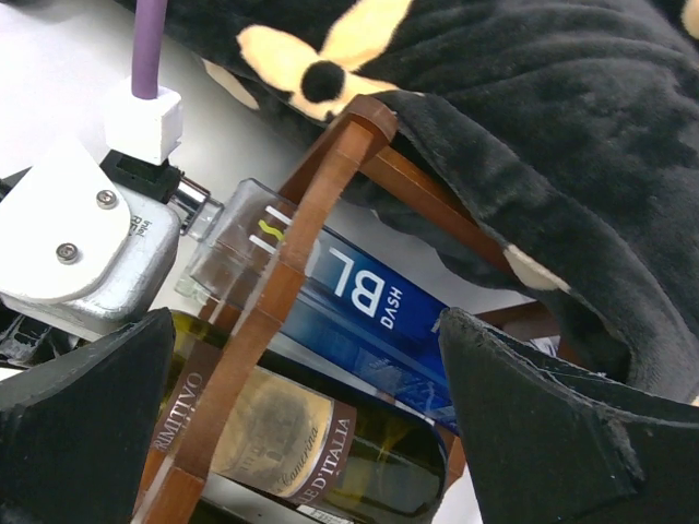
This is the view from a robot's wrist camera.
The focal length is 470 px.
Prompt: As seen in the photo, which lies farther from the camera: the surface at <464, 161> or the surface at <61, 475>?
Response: The surface at <464, 161>.

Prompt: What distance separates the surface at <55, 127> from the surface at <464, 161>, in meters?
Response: 0.39 m.

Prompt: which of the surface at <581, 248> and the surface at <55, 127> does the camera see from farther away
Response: The surface at <55, 127>.

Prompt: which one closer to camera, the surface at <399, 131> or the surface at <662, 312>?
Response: The surface at <662, 312>.

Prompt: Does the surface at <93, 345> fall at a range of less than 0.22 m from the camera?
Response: Yes.

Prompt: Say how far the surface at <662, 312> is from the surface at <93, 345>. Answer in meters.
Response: 0.23 m.

